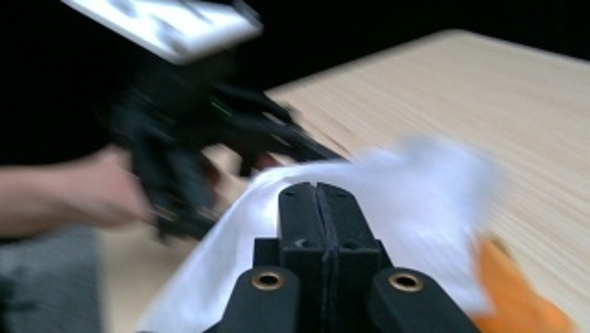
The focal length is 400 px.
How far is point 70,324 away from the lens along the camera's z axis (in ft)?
3.650

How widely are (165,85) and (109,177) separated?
4.01 inches

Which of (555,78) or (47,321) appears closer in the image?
(555,78)

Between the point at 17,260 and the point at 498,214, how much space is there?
1.629 m

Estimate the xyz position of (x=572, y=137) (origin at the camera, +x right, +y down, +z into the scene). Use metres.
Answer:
(0.265, -0.028, 0.398)

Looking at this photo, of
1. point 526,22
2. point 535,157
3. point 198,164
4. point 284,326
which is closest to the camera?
point 284,326

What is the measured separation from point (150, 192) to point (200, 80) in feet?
0.230

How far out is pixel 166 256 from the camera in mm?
338

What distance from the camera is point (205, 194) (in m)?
0.199

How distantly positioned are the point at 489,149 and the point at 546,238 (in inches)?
4.83

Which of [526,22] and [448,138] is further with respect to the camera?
[526,22]

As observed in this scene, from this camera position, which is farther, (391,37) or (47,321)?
(47,321)

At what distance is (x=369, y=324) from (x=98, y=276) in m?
1.402

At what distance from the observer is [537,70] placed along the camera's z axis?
52.7 centimetres

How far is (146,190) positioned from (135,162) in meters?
0.018

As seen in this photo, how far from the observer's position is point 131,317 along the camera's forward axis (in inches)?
11.33

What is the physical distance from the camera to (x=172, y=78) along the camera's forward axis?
20.8 centimetres

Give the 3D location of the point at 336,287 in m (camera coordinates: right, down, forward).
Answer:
(0.008, 0.024, 0.077)

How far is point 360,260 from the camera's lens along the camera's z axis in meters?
0.076

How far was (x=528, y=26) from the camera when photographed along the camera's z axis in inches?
53.23

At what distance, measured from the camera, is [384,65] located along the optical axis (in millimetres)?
620

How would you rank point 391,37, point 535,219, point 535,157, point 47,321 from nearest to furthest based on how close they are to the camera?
point 535,219
point 535,157
point 391,37
point 47,321

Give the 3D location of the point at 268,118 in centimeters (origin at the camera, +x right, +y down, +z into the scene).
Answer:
(-1.7, -3.0, 25.6)
